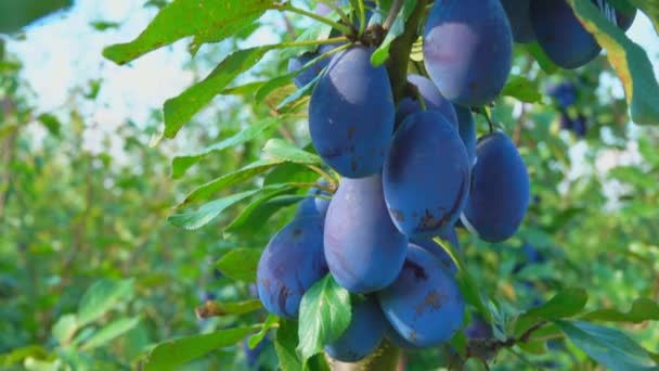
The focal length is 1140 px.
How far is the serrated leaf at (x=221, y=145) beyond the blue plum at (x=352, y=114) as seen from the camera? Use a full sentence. The extra depth of the serrated leaf at (x=221, y=145) over the blue plum at (x=352, y=114) is 73 mm.
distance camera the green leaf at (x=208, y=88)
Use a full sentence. The image puts the green leaf at (x=208, y=88) at a depth of 418 mm.
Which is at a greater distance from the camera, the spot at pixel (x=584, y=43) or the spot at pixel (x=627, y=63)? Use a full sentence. Ranking the spot at pixel (x=584, y=43) and the spot at pixel (x=627, y=63) by depth, the farther comes out as the spot at pixel (x=584, y=43).
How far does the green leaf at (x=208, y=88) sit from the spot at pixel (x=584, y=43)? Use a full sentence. The distance of the spot at pixel (x=584, y=43) from the green leaf at (x=208, y=88) is about 137 mm.
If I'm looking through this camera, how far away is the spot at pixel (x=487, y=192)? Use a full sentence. The spot at pixel (x=487, y=192) appears at a camera distance of 450 mm.
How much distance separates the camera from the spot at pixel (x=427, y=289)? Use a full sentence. The spot at pixel (x=427, y=289) appears at a camera distance of 432 mm.
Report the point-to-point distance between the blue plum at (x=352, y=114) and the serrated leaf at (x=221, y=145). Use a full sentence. The vector from the blue plum at (x=352, y=114) to the serrated leaf at (x=221, y=145) has a length of 90 mm.
